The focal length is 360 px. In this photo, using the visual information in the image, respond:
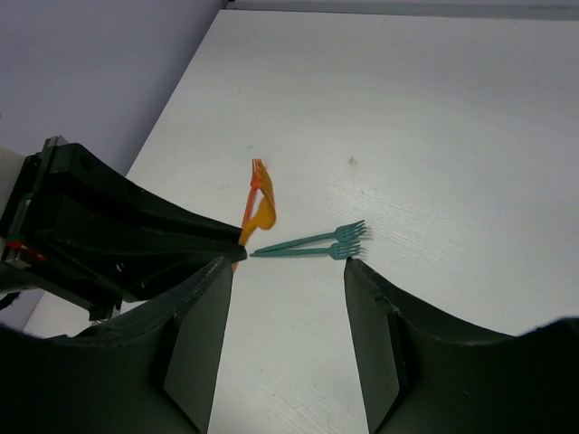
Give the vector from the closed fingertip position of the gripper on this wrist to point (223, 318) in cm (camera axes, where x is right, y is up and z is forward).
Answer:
(-2.3, -1.7, -1.8)

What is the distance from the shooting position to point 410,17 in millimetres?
551

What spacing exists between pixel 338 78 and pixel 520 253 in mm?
371

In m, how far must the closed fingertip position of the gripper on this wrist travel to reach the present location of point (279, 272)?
0.370

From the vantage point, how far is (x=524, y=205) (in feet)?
1.292

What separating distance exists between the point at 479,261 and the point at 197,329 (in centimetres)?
38.6

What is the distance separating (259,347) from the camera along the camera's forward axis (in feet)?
1.607

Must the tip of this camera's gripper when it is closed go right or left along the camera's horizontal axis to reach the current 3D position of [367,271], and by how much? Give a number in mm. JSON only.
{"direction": "right", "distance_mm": 27}

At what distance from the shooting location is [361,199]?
491 millimetres

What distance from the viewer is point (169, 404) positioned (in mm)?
75

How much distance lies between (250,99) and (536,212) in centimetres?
48.8

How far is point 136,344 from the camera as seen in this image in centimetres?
6.0

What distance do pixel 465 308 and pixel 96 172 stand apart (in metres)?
0.380

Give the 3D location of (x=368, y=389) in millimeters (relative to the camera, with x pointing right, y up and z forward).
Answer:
(24, -51, 104)

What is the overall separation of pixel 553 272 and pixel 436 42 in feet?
1.149

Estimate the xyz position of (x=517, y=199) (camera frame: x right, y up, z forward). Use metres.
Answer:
(0.261, 0.018, 0.399)

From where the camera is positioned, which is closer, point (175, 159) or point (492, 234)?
point (492, 234)

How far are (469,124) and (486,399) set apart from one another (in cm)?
47.7

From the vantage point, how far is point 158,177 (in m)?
0.715

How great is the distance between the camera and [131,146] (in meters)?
0.801

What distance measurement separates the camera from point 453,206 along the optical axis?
430 millimetres

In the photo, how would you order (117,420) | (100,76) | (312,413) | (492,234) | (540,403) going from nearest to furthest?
(540,403) < (117,420) < (492,234) < (312,413) < (100,76)

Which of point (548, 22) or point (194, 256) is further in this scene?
point (548, 22)

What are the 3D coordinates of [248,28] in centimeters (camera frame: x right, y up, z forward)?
(-7.9, 38.9, 73.6)

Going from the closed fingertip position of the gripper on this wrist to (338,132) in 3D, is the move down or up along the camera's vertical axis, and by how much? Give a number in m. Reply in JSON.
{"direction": "up", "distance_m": 0.148}

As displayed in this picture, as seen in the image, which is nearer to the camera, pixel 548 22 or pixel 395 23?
pixel 548 22

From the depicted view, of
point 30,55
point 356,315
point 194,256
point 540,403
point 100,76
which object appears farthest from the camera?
point 100,76
